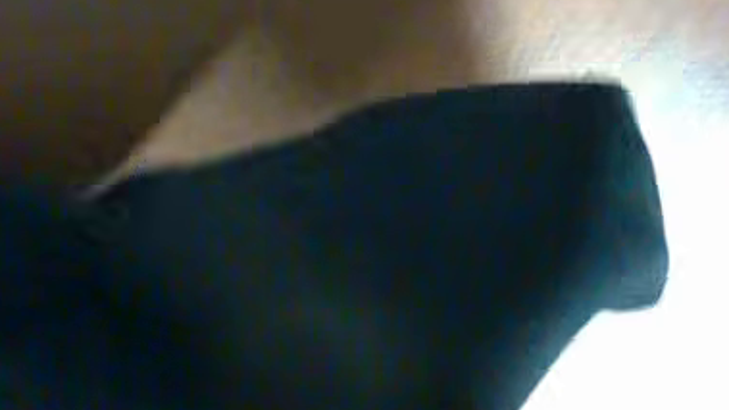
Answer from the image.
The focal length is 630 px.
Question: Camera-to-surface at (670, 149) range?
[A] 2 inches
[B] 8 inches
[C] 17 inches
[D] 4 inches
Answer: [B] 8 inches

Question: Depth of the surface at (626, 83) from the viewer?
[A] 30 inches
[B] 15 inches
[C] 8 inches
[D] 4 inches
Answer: [C] 8 inches

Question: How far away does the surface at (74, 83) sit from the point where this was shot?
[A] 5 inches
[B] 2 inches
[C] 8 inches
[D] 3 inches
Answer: [C] 8 inches

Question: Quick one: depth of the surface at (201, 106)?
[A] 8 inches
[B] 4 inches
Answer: [A] 8 inches

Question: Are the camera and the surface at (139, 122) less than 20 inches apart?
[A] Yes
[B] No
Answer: [A] Yes

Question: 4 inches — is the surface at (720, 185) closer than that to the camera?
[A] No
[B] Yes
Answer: [A] No

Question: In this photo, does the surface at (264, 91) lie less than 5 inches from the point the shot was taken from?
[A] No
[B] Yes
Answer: [A] No

